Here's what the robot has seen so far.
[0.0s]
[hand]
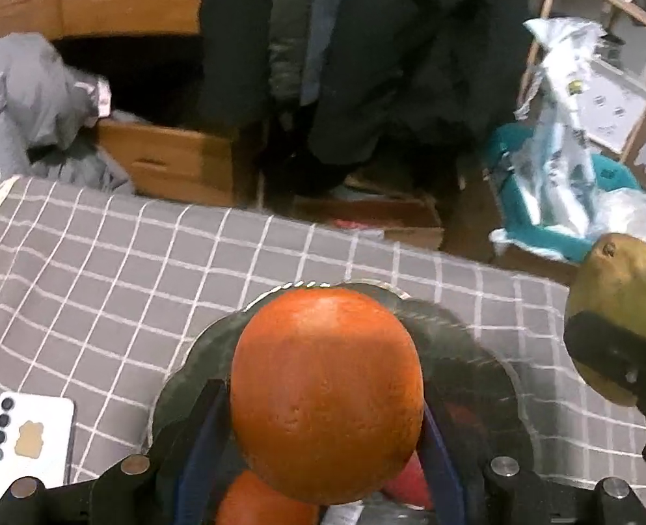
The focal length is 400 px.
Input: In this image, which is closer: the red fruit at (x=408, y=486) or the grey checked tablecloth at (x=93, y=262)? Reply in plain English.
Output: The red fruit, by the look of it.
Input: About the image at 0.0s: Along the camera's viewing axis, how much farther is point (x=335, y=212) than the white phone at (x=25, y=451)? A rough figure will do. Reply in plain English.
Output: That's about 22 inches.
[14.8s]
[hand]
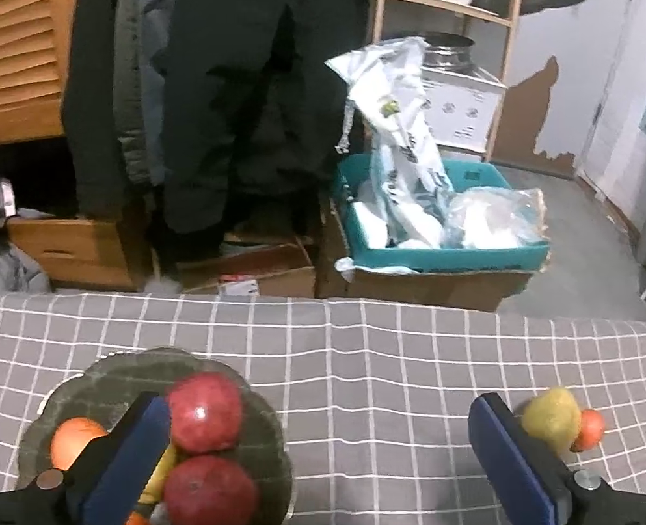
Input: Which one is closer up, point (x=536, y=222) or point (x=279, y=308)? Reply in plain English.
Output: Point (x=279, y=308), by the look of it.
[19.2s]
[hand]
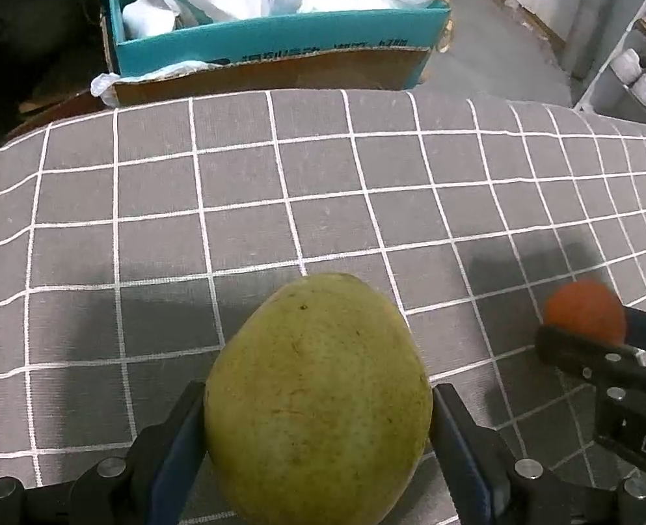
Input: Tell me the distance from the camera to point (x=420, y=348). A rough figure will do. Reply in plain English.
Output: It's 7 inches away.
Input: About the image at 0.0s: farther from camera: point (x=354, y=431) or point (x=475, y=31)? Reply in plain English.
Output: Point (x=475, y=31), I'd say.
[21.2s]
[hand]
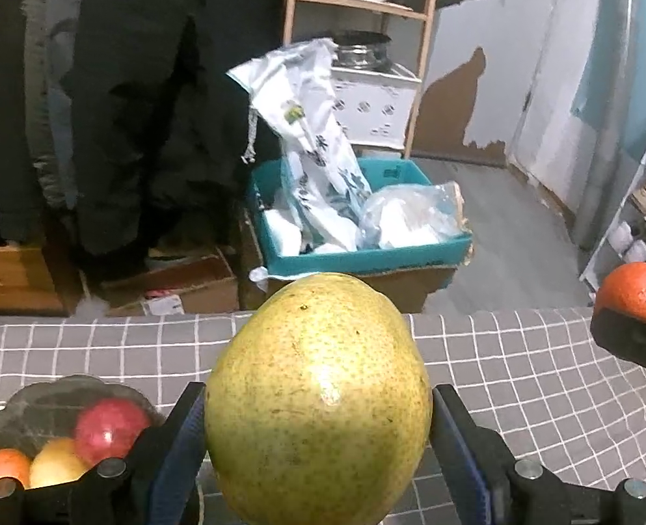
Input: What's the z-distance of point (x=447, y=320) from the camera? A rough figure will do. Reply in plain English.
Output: It's roughly 18 inches from the lens.
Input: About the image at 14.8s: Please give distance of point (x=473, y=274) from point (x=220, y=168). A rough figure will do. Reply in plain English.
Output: 17 inches or so.
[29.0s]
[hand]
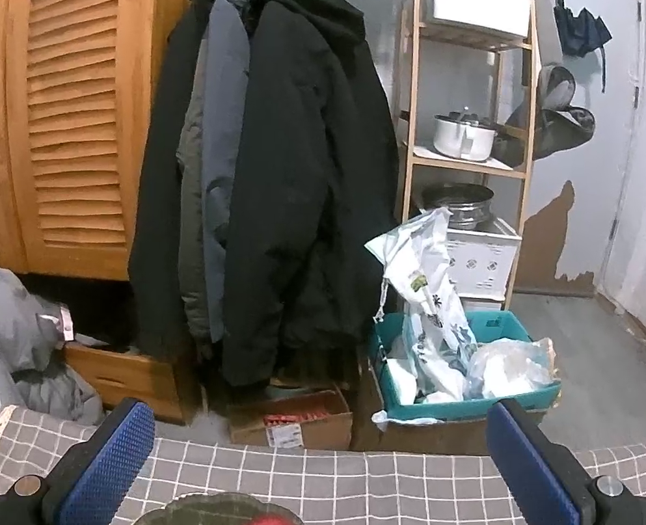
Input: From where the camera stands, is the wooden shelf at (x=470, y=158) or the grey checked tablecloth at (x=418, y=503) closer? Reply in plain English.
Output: The grey checked tablecloth, I think.
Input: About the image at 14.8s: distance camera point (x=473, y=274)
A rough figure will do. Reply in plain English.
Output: 25 inches or so.
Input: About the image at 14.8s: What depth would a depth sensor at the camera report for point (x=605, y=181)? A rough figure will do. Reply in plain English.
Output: Approximately 62 inches.
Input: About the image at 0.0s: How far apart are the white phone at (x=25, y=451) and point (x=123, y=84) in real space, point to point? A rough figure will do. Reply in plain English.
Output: About 34 inches, straight-line.
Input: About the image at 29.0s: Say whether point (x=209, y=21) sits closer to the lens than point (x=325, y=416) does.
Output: yes
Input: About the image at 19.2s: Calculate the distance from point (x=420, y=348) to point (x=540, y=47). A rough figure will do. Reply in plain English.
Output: Best guess: 61 inches.
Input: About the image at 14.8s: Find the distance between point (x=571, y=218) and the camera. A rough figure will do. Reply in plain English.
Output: Maybe 58 inches.
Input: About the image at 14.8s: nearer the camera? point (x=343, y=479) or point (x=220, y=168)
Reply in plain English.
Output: It looks like point (x=343, y=479) is nearer.
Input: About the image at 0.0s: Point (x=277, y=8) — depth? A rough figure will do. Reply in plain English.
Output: Its depth is about 18 inches.
